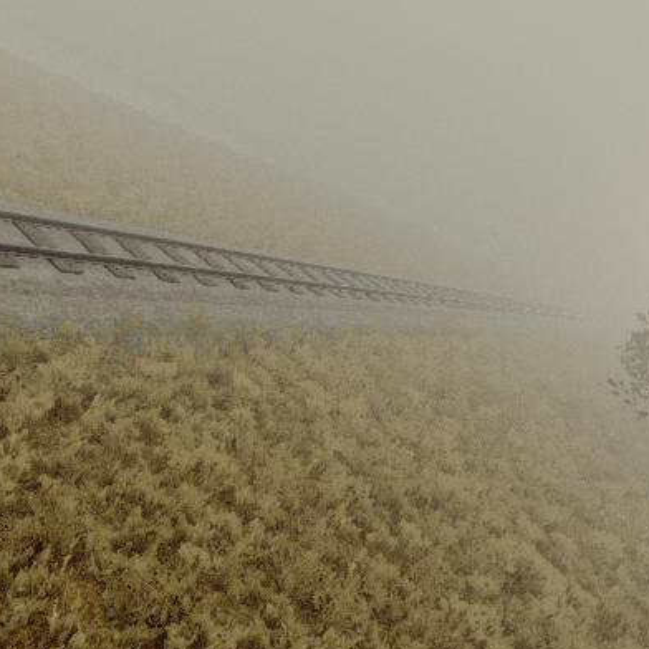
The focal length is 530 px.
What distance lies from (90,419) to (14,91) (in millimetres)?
22960

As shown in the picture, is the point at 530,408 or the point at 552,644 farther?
the point at 530,408

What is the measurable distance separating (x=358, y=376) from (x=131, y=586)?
7880 mm

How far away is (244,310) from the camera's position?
12478mm

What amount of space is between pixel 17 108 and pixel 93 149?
3.76 metres

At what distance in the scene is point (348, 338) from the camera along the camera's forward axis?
13908 millimetres

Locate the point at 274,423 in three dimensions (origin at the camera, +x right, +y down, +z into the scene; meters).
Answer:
(-0.88, 1.78, 9.71)

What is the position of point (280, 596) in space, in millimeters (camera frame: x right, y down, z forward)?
(-467, 3022, 5979)

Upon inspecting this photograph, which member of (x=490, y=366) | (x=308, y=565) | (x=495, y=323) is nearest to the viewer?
(x=308, y=565)

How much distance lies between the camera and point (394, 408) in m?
12.2

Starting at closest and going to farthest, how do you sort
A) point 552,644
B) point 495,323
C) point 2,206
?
point 552,644
point 2,206
point 495,323

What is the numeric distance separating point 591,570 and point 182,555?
7.27 meters

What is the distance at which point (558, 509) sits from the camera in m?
10.7

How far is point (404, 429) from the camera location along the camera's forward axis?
10.8m

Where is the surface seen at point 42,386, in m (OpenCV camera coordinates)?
(-3.71, 0.82, 7.26)

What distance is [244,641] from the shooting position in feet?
17.9

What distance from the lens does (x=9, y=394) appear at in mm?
6740

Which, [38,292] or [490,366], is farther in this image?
[490,366]

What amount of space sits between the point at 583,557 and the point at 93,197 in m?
15.3

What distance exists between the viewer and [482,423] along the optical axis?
44.5ft

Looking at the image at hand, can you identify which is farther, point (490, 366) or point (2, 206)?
point (490, 366)

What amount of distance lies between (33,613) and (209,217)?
644 inches
